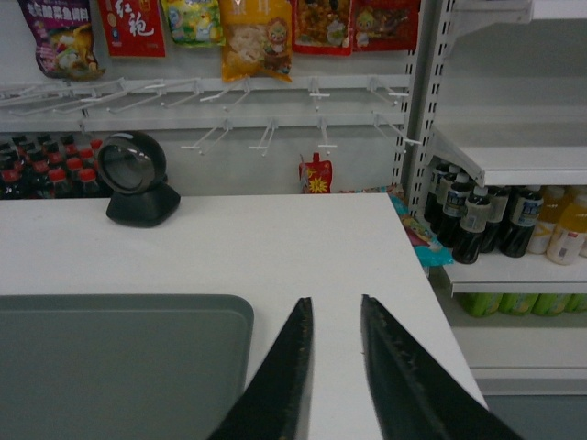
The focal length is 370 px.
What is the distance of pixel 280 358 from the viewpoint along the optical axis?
73 mm

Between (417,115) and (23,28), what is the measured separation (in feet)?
3.307

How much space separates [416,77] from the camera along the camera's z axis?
0.976 meters

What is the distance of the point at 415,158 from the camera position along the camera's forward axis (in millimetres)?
1085

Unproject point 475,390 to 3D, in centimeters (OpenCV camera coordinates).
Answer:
(15.2, 14.4, 32.1)

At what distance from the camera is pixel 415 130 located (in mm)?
1051

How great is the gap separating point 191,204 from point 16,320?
0.286 m

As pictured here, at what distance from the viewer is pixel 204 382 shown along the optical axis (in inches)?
12.86

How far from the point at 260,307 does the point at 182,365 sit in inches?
3.99

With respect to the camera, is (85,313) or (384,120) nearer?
(85,313)

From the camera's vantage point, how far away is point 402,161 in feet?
3.583

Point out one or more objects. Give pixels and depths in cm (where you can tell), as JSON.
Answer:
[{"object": "white shelf", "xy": [514, 160]}, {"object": "silver tray", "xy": [120, 368], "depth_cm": 34.1}]

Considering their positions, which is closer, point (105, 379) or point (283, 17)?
point (105, 379)

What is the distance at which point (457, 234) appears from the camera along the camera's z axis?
96.8 cm

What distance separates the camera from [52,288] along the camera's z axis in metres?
0.442

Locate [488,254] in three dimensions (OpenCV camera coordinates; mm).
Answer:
(503, 74, 992)

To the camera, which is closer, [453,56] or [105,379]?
[105,379]

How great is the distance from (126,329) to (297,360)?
0.361 m
